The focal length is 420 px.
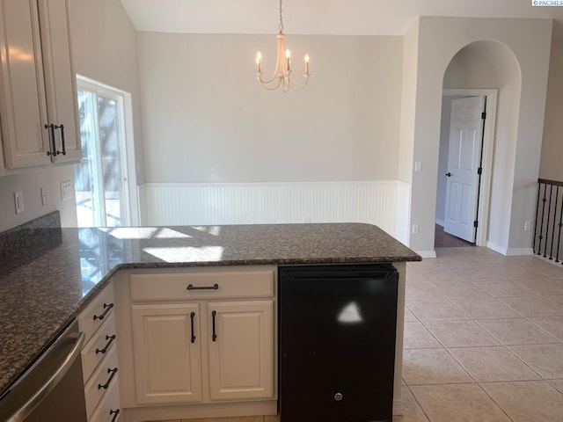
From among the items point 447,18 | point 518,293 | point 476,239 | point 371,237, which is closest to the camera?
point 371,237

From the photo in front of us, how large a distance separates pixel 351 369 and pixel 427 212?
137 inches

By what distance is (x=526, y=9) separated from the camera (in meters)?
4.63

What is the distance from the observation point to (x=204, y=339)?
2.06 metres

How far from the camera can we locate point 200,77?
525 centimetres

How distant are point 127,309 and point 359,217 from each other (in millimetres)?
4075

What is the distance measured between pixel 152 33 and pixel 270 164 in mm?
2136

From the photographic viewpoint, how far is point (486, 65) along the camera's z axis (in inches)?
210

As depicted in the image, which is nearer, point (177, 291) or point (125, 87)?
point (177, 291)

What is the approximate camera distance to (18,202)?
7.72ft

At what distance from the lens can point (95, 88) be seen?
12.7 feet

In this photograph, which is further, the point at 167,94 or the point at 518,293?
the point at 167,94

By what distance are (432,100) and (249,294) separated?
3.83m

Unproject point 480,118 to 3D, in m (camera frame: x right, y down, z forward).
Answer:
(2.64, -1.23, 5.58)

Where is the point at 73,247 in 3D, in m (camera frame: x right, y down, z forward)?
(-1.11, 0.19, 2.25)

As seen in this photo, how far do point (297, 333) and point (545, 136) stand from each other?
17.7 ft

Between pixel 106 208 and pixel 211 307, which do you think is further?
pixel 106 208

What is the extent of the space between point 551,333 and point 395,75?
349cm

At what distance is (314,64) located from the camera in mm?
5305

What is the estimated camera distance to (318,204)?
18.4 ft

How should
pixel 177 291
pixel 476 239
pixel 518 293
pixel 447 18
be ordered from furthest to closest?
1. pixel 476 239
2. pixel 447 18
3. pixel 518 293
4. pixel 177 291

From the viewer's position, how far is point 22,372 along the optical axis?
114cm

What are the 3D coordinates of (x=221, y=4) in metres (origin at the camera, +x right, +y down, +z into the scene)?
(-0.66, -2.26, 4.62)
